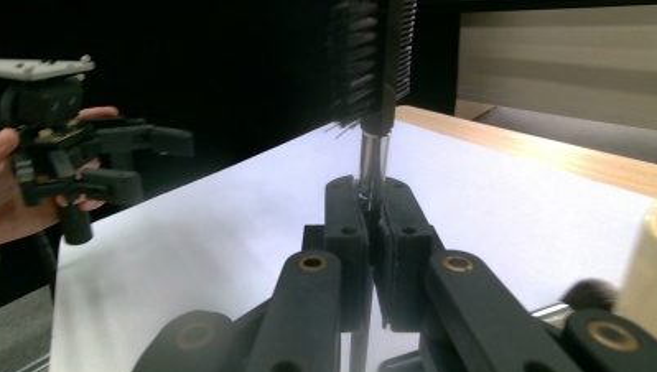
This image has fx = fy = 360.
Q1. Can you tell if pixel column 414, row 135 is more than 1000 mm away from the camera? Return a boolean.
A1. False

Q2. Can you tell if pixel column 292, row 208 is more than 200 mm away from the camera? Return a boolean.
A2. True

Q3. Can you tell if pixel column 265, row 120 is more than 420 mm away from the camera? Return a boolean.
A3. True

Q4. Can you tell if pixel column 387, row 254 is more than 60 mm away from the camera? Return a boolean.
A4. True

Q5. Can you tell if pixel column 142, row 132 is more than 430 mm away from the camera? Return a boolean.
A5. False

Q6. Can you tell if pixel column 241, row 120 is more than 400 mm away from the camera? Return a boolean.
A6. True

Q7. Camera distance of pixel column 407, row 265? Answer in millimetres. Answer in a sentence.
A7. Measured from the camera, pixel column 407, row 265 is 77 mm away.

